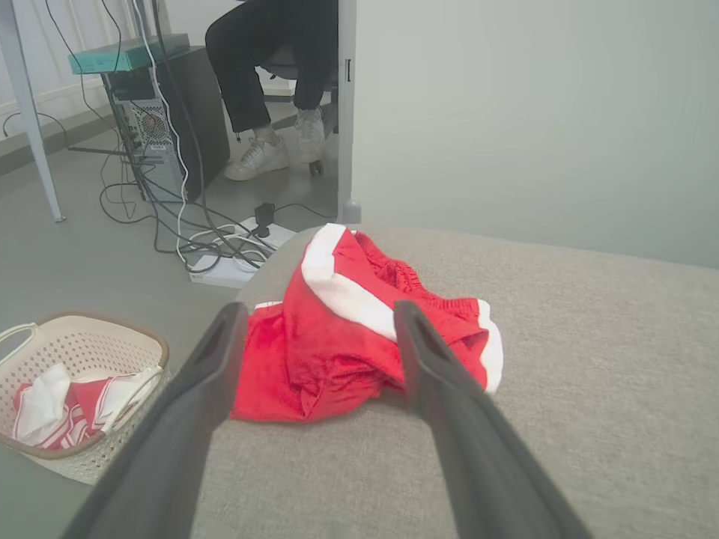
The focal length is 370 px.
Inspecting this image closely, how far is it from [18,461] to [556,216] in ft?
3.354

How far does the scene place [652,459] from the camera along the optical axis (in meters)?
0.224

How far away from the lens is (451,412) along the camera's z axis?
0.073 meters

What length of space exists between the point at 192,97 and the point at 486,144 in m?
0.984

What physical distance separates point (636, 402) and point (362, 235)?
26.1 centimetres

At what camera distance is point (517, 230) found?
0.701 metres

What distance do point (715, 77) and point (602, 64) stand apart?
14.5 centimetres

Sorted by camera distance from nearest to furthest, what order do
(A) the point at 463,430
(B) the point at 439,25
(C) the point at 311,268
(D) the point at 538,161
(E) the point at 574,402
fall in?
1. (A) the point at 463,430
2. (E) the point at 574,402
3. (C) the point at 311,268
4. (B) the point at 439,25
5. (D) the point at 538,161

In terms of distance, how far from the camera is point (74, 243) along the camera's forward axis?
108.0cm

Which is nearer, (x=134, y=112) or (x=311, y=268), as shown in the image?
(x=311, y=268)

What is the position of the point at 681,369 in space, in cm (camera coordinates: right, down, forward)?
(22.7, 7.0, 27.6)

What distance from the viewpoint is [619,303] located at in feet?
1.105

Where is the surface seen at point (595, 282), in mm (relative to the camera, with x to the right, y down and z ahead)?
(217, 12, 362)

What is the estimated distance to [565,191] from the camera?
2.102 ft

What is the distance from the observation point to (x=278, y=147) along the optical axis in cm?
143.4

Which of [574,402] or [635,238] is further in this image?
[635,238]

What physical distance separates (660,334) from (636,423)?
99 millimetres

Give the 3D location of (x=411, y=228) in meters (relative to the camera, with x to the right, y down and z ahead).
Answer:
(0.061, -0.048, 0.449)

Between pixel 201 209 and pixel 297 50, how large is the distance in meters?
0.605

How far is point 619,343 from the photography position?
296mm

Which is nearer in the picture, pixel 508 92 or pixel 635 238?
pixel 508 92

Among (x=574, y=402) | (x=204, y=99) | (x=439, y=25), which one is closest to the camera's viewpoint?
(x=574, y=402)

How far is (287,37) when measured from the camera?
1094 millimetres
